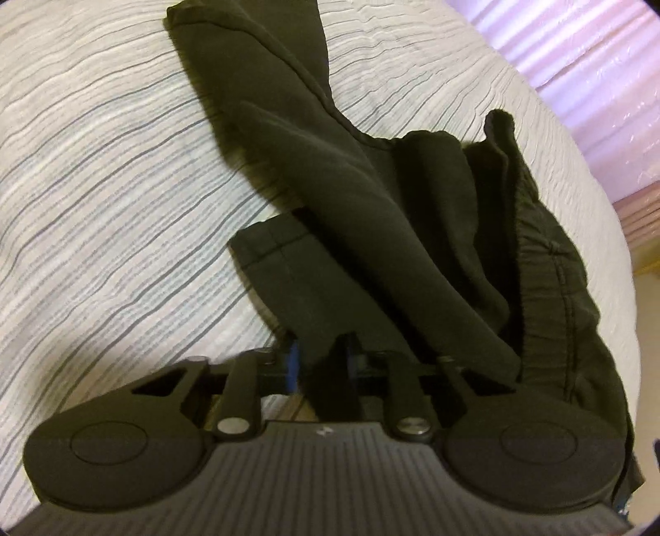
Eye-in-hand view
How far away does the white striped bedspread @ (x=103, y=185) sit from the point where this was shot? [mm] 126 mm.
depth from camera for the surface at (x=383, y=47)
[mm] 331 mm.
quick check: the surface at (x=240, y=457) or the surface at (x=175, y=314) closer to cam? The surface at (x=240, y=457).
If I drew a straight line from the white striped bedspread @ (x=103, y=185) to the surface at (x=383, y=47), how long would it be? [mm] 377 mm.
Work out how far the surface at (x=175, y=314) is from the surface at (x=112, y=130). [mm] 112 mm.
